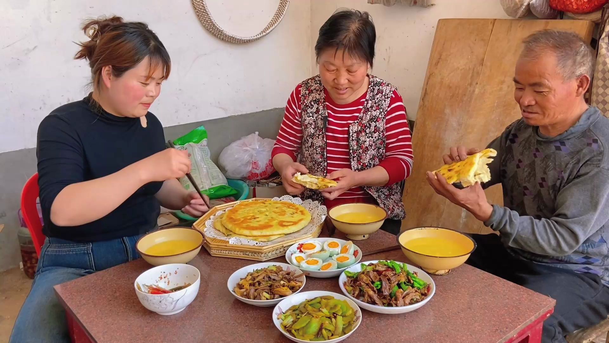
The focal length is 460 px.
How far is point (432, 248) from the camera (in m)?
1.42
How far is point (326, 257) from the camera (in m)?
1.48
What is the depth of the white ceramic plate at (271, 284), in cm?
137.2
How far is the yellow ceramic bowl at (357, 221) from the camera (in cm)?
166.3
